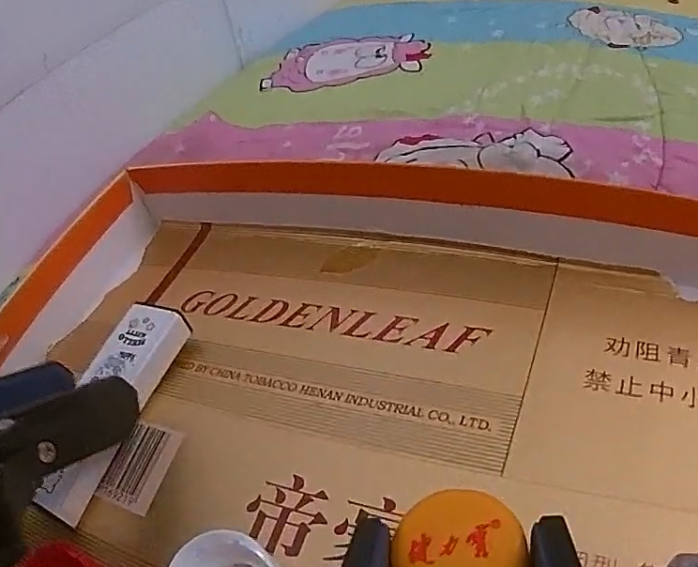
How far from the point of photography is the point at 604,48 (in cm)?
34.3

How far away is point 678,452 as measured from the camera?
12.5cm

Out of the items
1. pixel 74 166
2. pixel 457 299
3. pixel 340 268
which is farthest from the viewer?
pixel 74 166

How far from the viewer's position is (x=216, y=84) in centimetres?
44.7

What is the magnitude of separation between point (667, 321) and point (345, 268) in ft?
0.37

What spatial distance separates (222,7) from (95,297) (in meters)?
0.31

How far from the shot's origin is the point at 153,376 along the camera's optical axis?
7.06 inches

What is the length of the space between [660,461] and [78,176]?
35.0cm

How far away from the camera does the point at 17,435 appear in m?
0.11

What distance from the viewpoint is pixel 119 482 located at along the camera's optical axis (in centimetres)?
16.0

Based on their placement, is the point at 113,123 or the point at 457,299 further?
the point at 113,123

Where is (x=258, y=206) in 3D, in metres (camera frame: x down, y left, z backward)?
(-0.032, 0.037, -0.232)

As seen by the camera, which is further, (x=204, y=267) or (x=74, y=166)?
(x=74, y=166)

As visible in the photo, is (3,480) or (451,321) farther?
(451,321)

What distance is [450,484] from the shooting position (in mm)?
135

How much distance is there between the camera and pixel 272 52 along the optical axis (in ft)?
1.50

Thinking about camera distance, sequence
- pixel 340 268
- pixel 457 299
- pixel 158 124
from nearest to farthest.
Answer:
pixel 457 299
pixel 340 268
pixel 158 124

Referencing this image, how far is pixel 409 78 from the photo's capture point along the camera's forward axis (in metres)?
0.34

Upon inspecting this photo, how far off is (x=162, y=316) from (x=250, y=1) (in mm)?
382

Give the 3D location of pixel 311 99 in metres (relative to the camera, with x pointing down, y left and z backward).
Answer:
(-0.115, 0.027, -0.348)

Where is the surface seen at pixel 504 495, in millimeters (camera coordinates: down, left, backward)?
(51, -37, -129)

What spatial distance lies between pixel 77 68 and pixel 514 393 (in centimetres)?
32.8

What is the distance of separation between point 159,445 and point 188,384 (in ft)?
0.08
